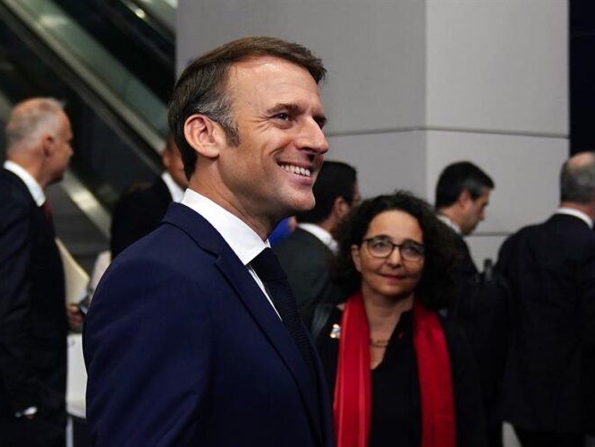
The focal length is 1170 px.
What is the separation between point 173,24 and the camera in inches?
410

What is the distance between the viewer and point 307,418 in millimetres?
1855

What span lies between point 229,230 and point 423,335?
1648mm

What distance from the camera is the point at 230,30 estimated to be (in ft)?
21.4

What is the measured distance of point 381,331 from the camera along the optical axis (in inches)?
141

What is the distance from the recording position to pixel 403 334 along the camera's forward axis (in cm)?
354

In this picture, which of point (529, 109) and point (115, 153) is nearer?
point (529, 109)

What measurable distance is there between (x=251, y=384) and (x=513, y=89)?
14.9 feet

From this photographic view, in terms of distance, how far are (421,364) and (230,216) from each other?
1596mm

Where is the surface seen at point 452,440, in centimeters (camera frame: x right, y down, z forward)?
(45, 63, 338)

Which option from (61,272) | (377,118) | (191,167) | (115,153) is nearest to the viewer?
(191,167)

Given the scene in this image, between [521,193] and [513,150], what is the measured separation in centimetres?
23

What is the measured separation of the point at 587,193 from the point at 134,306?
3837 millimetres

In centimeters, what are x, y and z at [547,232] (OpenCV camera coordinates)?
(111, 4, 518)

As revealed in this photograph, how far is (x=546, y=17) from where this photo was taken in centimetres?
618

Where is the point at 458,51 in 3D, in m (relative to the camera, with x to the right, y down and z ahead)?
(0.79, -0.84, 5.75)

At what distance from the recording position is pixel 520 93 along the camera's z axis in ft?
20.0

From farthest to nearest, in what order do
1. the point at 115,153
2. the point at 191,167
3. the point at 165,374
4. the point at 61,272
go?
the point at 115,153 → the point at 61,272 → the point at 191,167 → the point at 165,374

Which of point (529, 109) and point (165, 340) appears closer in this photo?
point (165, 340)

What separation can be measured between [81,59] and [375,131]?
20.4 feet

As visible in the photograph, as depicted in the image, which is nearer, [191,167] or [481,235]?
[191,167]

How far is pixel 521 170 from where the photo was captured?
6.13 meters

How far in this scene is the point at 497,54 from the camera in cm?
595
